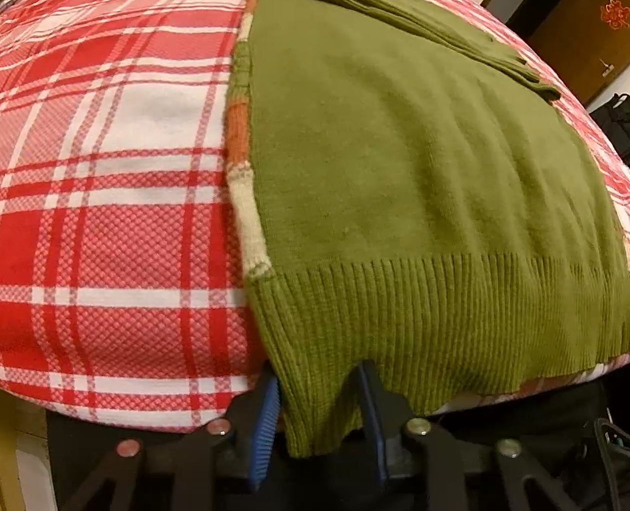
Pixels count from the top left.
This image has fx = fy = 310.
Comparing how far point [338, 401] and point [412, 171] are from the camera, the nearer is point [338, 401].
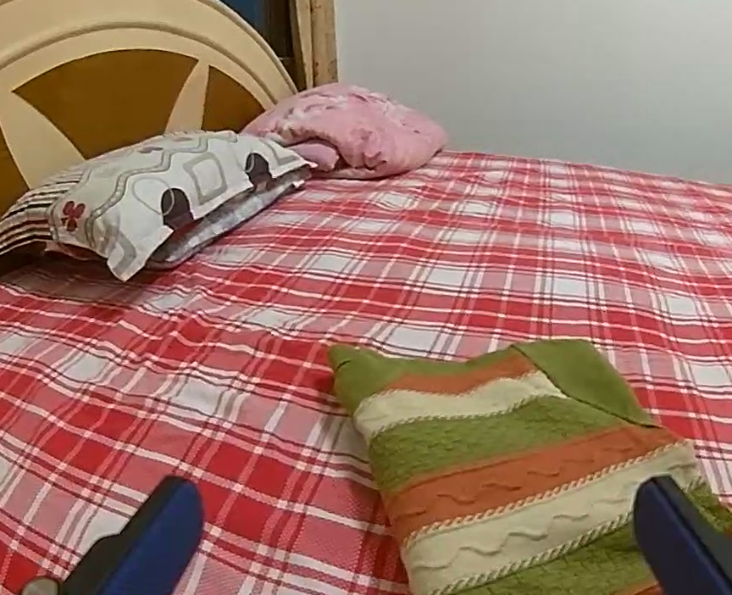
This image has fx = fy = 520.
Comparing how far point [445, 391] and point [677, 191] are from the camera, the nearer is point [445, 391].
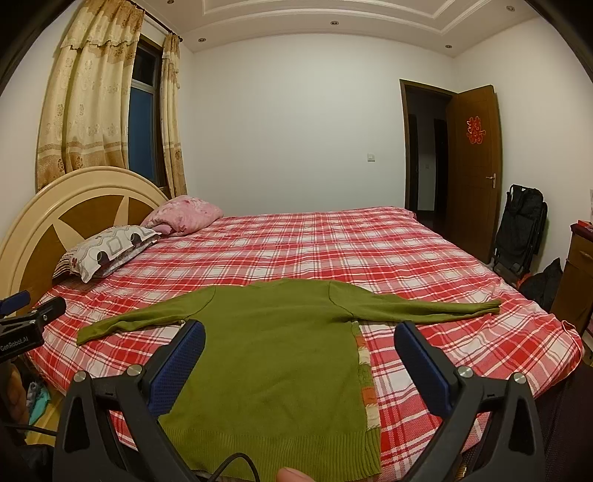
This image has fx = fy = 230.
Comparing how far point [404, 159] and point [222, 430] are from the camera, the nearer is point [222, 430].
